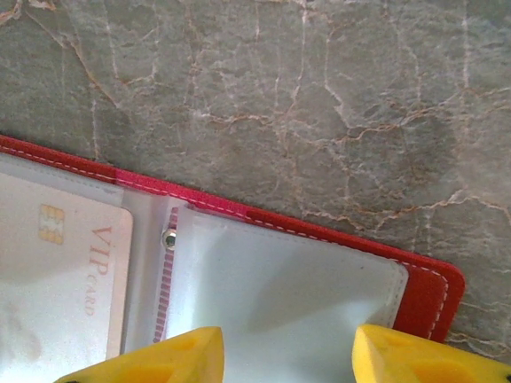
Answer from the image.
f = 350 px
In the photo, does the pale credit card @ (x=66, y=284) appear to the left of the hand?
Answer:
yes
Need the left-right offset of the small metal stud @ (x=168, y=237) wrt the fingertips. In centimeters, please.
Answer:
left by 3.6 centimeters
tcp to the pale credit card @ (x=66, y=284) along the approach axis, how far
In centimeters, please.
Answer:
around 1.7 centimeters
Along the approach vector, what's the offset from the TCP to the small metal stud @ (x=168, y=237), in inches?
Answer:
around 0.8 inches
